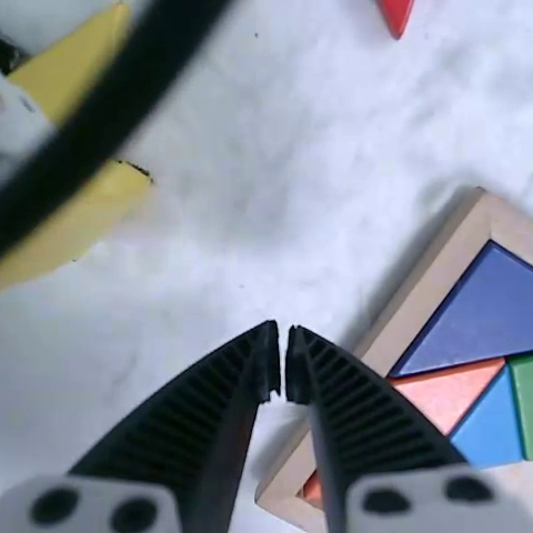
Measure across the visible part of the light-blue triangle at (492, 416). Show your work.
Real size ≈ 1.6 cm
Edge pixels: (462, 421), (516, 413)
Size in pixels = √((516 - 462)² + (421 - 413)²) = 55 px
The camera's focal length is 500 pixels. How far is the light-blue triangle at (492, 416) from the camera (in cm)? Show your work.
Depth = focal length × real size / size in pixels = 500 × 1.6 / 55 = 14.5 cm
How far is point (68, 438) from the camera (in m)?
0.172
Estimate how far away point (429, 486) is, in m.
0.076
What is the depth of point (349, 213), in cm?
14.6
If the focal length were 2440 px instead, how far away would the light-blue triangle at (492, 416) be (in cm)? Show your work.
Depth = focal length × real size / size in pixels = 2440 × 1.6 / 55 = 71.0 cm
